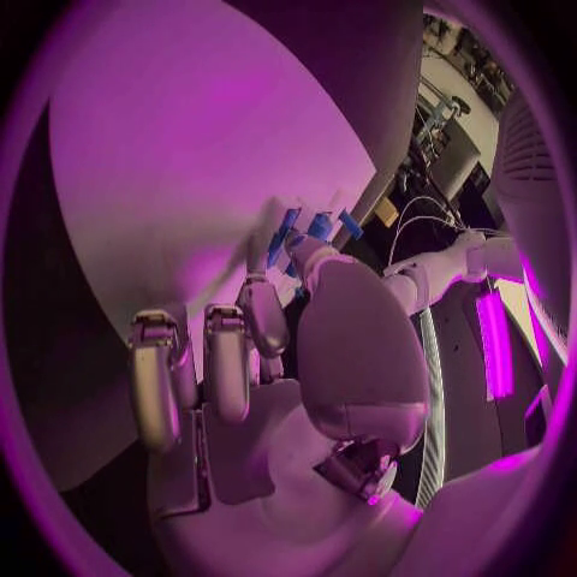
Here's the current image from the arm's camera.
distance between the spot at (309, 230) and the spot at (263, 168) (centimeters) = 7.0
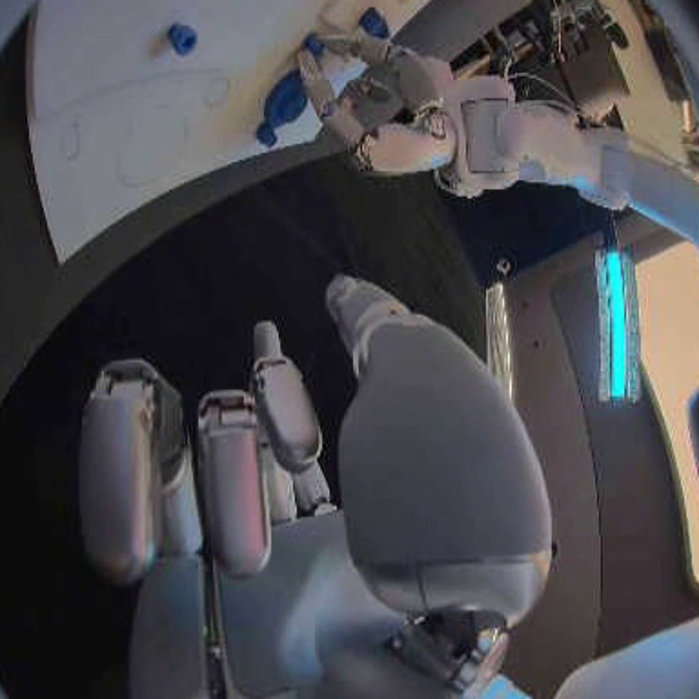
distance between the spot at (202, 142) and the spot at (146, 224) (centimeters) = 10.9
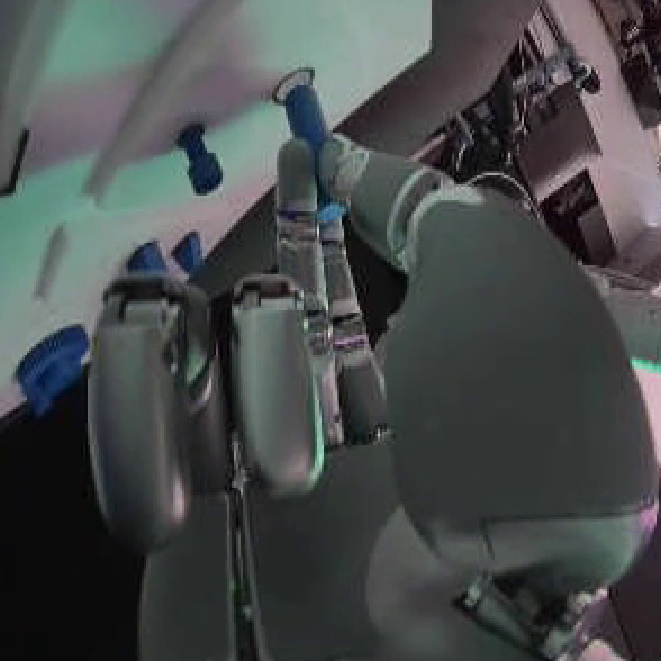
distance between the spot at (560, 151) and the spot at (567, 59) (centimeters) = 37.6
